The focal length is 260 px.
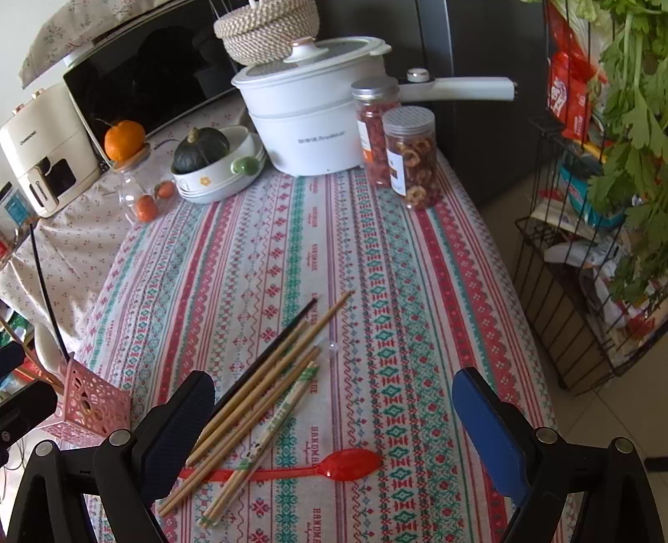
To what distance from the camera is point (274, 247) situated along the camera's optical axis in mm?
392

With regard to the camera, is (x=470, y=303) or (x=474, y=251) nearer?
(x=470, y=303)

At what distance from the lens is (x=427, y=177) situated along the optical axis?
341mm

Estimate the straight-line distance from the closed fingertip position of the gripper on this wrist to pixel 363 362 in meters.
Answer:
0.15

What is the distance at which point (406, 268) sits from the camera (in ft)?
1.07

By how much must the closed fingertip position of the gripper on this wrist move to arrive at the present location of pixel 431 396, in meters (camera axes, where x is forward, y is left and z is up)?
(0.106, -0.079, -0.059)

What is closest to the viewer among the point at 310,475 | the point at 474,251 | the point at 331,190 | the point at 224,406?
the point at 310,475

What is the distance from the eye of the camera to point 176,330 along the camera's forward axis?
343mm

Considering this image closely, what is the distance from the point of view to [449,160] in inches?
23.50

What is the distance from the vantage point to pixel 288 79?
12.73 inches

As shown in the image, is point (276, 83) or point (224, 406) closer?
point (224, 406)

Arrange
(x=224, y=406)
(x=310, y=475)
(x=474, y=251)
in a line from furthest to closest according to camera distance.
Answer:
(x=474, y=251) > (x=224, y=406) > (x=310, y=475)

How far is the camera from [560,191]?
1.211 ft

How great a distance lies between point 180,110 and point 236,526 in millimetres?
718

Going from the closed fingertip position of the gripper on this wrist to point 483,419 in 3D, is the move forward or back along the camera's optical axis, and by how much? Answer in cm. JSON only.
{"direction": "back", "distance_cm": 4.5}

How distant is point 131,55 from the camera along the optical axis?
0.39m

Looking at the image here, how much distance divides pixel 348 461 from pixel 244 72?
1.740ft

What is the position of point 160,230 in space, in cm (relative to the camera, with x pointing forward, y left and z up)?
(48.3, 31.1, 8.9)

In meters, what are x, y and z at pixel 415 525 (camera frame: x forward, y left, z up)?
(0.170, -0.059, -0.181)

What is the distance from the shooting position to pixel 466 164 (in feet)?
2.01

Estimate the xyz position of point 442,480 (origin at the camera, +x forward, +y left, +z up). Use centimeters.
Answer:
(18.8, -8.1, -15.0)

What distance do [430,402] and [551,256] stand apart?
12.49 inches

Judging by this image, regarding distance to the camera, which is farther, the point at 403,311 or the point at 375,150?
the point at 375,150

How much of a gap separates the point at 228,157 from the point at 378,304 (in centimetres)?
32.5

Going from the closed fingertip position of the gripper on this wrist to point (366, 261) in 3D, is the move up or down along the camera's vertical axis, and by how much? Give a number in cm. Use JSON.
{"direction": "up", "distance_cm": 5.9}

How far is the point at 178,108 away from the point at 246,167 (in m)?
0.32

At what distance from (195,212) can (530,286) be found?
60.4cm
